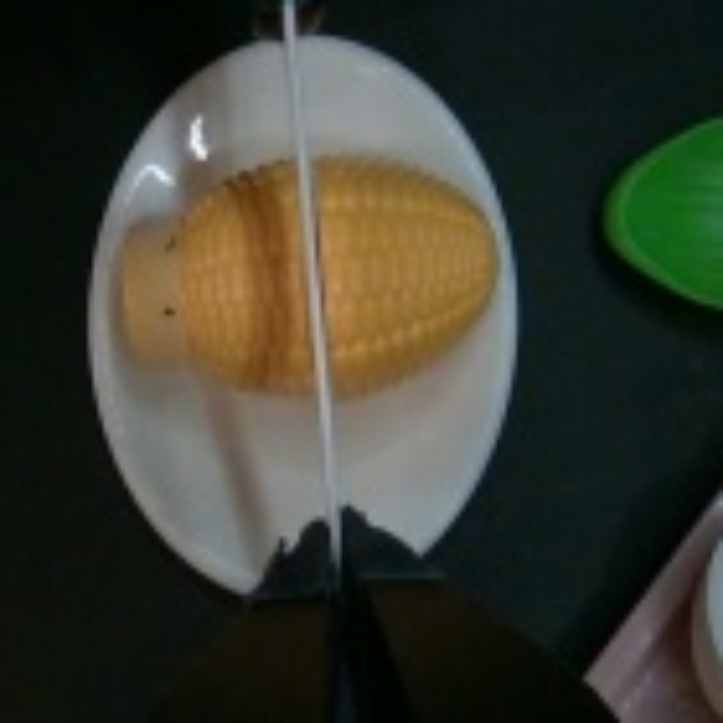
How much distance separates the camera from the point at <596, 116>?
about 20.2 cm

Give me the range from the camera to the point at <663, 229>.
about 18.8 cm

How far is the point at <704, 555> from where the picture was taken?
about 17.7 cm

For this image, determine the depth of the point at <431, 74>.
about 20.2 cm

